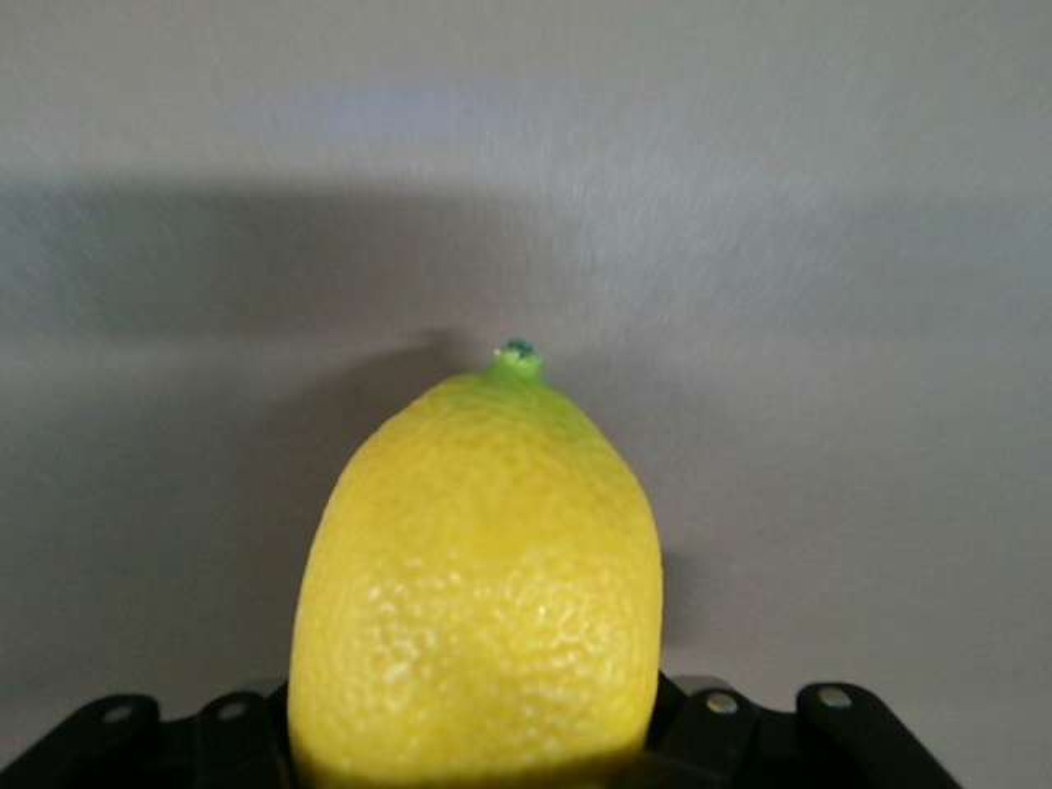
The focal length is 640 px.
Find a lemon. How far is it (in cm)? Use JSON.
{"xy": [477, 636], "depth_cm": 8.5}
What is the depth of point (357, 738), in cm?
8.4
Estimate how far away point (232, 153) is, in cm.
13.2
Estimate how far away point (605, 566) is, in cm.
9.4
